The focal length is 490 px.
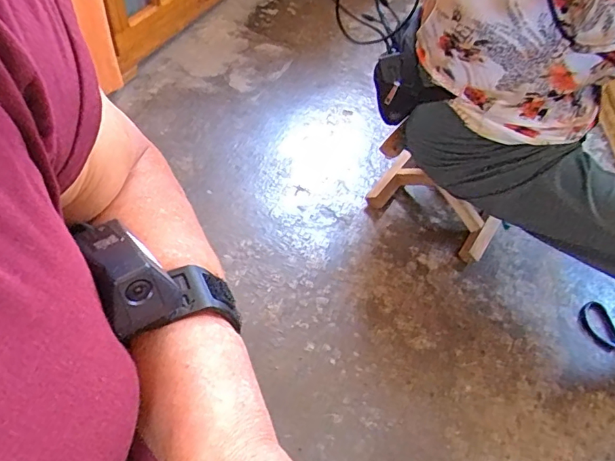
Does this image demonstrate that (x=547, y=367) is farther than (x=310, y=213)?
No

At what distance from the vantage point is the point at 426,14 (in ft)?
2.426

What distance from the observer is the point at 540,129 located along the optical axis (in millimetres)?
691

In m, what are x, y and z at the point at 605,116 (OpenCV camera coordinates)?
(0.510, -0.196, 0.843)

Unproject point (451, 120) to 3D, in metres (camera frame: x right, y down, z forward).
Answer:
(0.214, -0.164, 0.727)

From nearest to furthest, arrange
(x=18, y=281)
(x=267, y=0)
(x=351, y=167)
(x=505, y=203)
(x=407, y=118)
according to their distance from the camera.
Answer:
(x=18, y=281)
(x=505, y=203)
(x=407, y=118)
(x=351, y=167)
(x=267, y=0)

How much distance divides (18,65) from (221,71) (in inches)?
44.85

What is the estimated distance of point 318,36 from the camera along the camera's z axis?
1.357 metres

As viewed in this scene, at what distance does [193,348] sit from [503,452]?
0.654 metres

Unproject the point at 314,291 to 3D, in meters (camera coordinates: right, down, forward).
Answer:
(0.012, 0.106, 0.850)

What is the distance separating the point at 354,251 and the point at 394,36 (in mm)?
383

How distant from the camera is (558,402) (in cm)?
76.5

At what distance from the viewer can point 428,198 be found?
3.255 ft

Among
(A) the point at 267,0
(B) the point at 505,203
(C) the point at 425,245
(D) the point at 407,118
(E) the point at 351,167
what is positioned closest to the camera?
(B) the point at 505,203

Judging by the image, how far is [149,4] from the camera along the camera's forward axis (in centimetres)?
113.9

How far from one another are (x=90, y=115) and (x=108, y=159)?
0.034 metres

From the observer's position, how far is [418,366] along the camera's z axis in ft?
2.567

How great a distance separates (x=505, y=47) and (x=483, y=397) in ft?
1.677

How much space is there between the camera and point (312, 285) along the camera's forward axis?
85.6 centimetres

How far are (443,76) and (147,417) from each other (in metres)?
0.626

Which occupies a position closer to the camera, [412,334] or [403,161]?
[412,334]

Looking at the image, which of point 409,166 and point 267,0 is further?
point 267,0

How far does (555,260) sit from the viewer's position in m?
0.930
